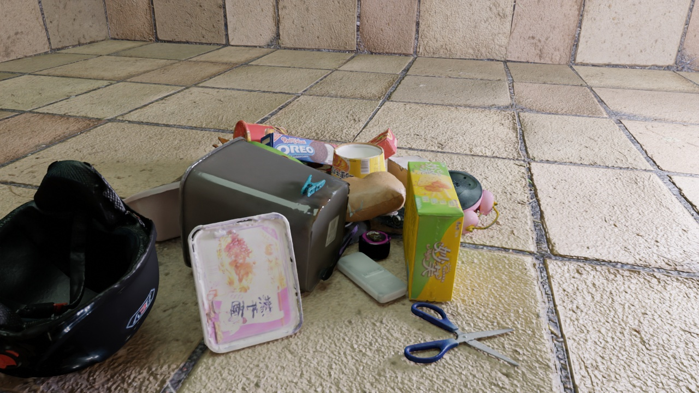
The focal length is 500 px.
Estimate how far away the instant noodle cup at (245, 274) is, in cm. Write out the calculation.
Edges: (235, 219), (257, 345)
True size across the view ≈ 17.8 cm
Apparent size = sqrt((257 - 235)^2 + (345 - 219)^2) = 128 px
Distance = focal length * true size / apparent size = 500 * 17.8 / 128 = 69.5 cm
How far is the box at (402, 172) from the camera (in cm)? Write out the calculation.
Edges: (428, 160), (405, 189)
True size across the view ≈ 8.5 cm
Apparent size = sqrt((428 - 405)^2 + (189 - 160)^2) = 37 px
Distance = focal length * true size / apparent size = 500 * 8.5 / 37 = 114.9 cm
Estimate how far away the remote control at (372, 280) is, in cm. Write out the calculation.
Edges: (343, 256), (400, 297)
True size across the view ≈ 11.4 cm
Apparent size = sqrt((400 - 343)^2 + (297 - 256)^2) = 70 px
Distance = focal length * true size / apparent size = 500 * 11.4 / 70 = 81.4 cm
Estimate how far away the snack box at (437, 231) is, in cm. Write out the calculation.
Edges: (438, 161), (429, 301)
True size across the view ≈ 23.2 cm
Apparent size = sqrt((438 - 429)^2 + (301 - 161)^2) = 140 px
Distance = focal length * true size / apparent size = 500 * 23.2 / 140 = 82.9 cm
